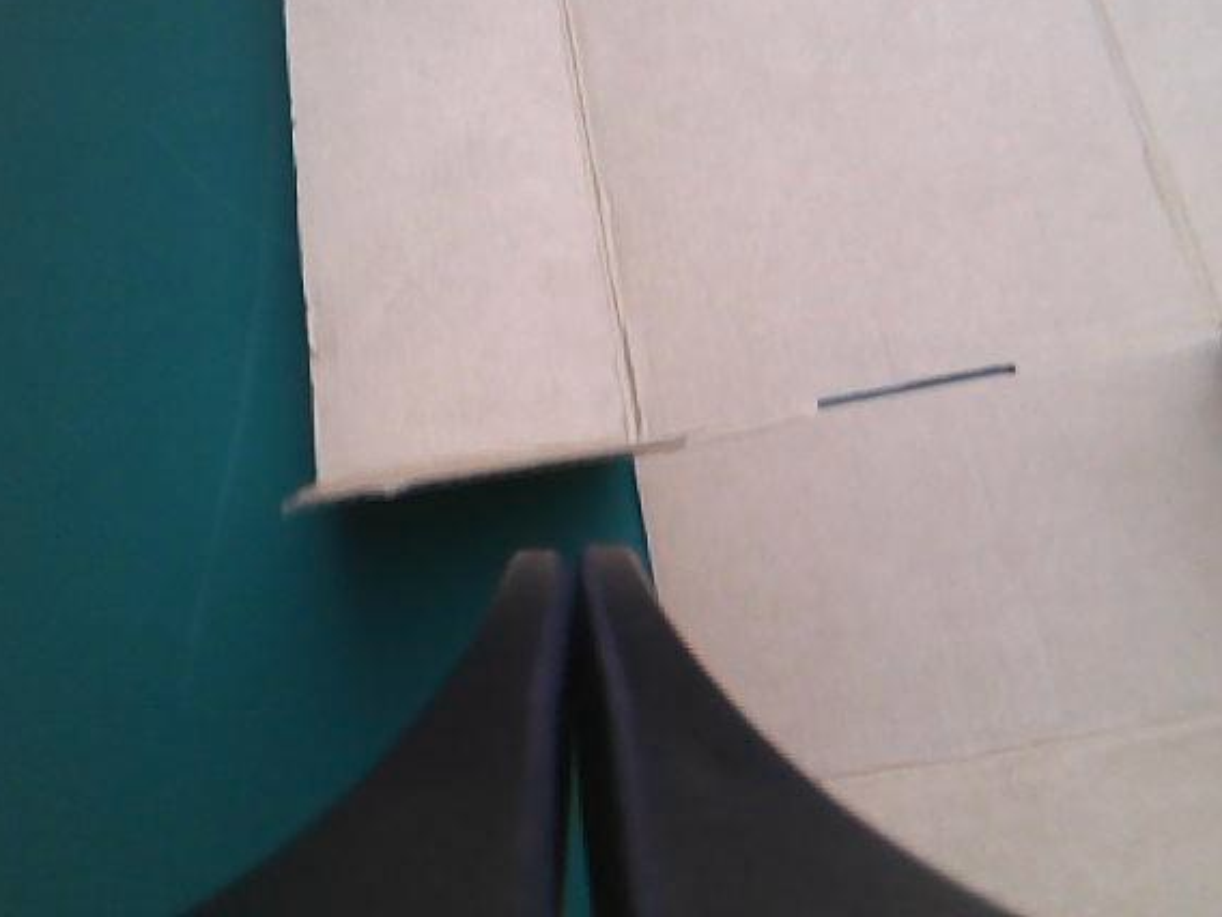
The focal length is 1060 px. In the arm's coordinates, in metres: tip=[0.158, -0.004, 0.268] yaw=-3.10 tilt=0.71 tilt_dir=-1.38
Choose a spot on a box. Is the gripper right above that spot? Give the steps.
Box: pixel (853, 162)
Where the gripper would land: (665, 684)
Error right in the picture: about 0.072 m
Error up in the picture: about 0.163 m
Picture right, in the arm's axes = (cos(yaw), sin(yaw)) = (cos(-3.10), sin(-3.10)) = (-0.999, -0.042)
Picture up, in the arm's axes = (-sin(yaw), cos(yaw)) = (0.042, -0.999)
Move = error right * picture right + error up * picture up = 0.072 * (-0.999, -0.042) + 0.163 * (0.042, -0.999) = (-0.065, -0.166) m
Goal = tip + move = (0.158, -0.004) + (-0.065, -0.166) = (0.093, -0.170) m
Distance to move = sqrt((-0.065)^2 + (-0.166)^2) = 0.178 m
Lined up (within 0.02 m)? 0.178 >= 0.02, so no
